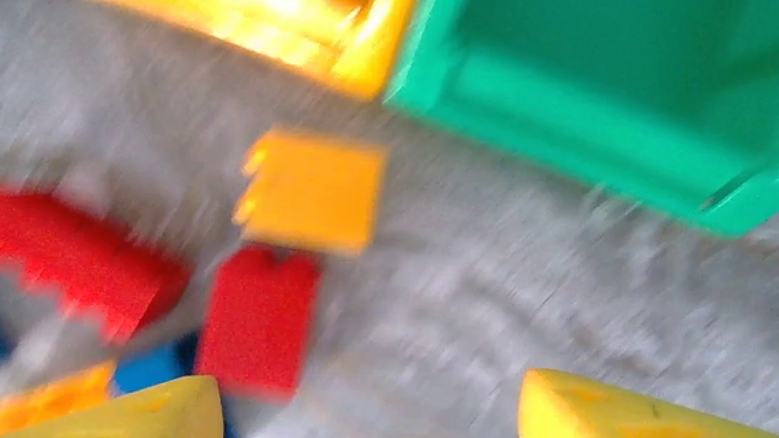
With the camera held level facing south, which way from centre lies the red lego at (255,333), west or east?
East

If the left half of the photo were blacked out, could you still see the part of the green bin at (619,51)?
Yes

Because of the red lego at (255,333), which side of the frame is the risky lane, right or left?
Left

